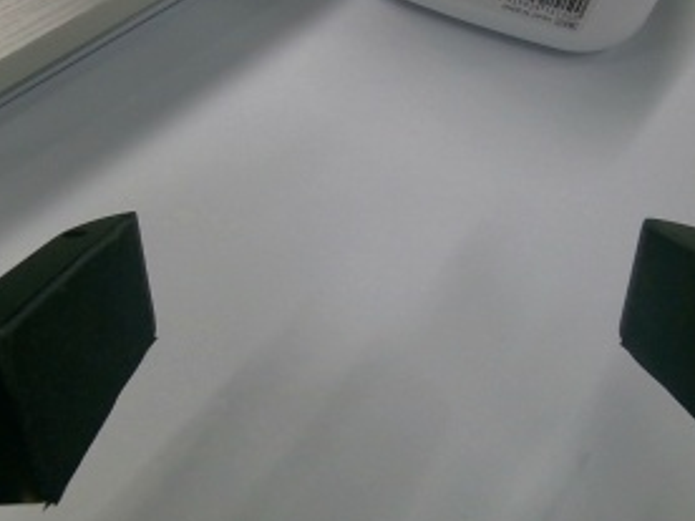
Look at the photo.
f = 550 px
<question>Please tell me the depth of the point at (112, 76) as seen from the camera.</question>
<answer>18.2 cm</answer>
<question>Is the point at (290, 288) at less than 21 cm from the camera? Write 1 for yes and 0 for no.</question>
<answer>1</answer>
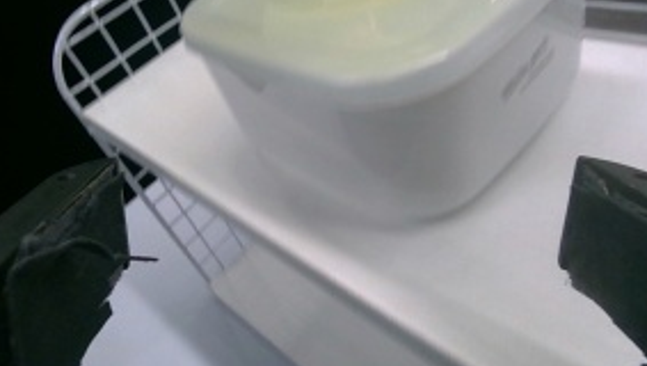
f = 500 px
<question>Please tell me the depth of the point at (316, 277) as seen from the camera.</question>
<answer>16.9 cm</answer>
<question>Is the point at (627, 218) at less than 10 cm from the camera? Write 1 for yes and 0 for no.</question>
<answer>1</answer>
